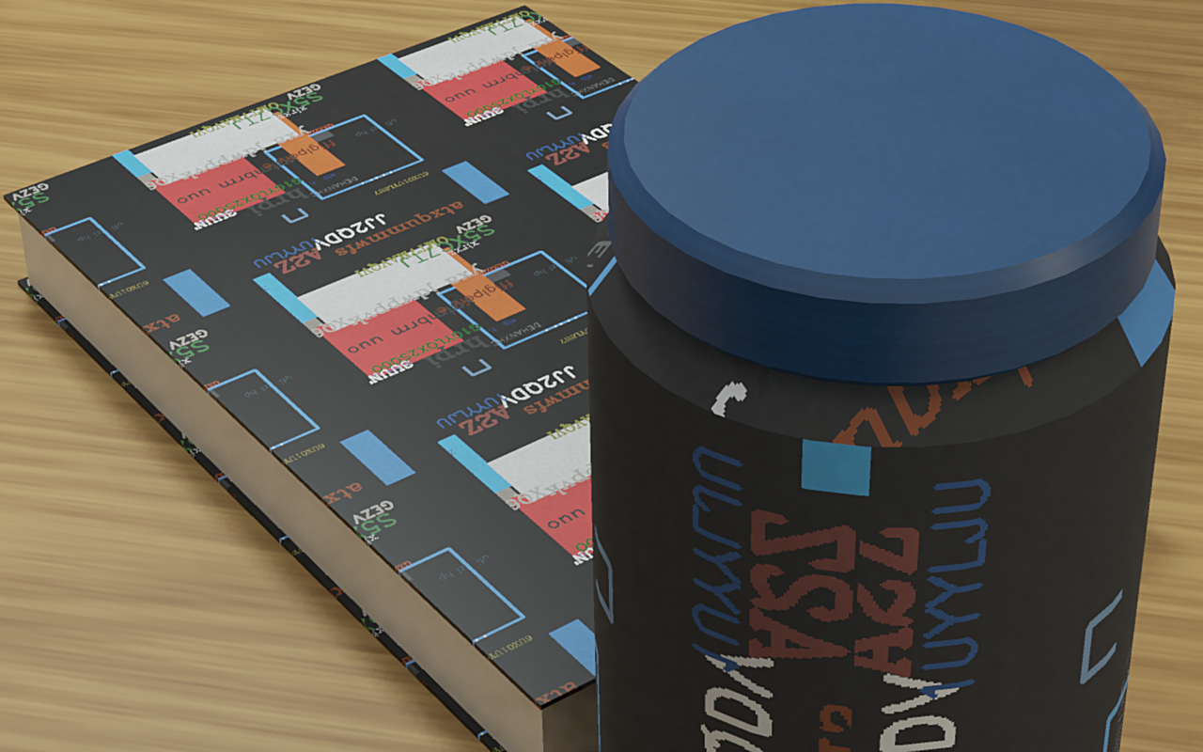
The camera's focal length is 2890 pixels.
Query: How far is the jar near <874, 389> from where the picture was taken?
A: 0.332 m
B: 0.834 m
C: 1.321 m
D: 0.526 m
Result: A
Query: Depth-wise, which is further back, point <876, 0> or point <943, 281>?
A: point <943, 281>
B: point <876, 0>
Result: B
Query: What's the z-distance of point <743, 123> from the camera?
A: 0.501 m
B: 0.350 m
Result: B
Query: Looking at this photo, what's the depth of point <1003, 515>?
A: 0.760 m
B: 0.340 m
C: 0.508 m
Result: B
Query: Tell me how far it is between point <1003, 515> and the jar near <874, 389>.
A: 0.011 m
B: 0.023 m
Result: B
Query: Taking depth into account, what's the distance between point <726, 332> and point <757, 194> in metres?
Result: 0.017 m
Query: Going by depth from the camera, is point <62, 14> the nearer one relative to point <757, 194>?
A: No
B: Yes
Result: A
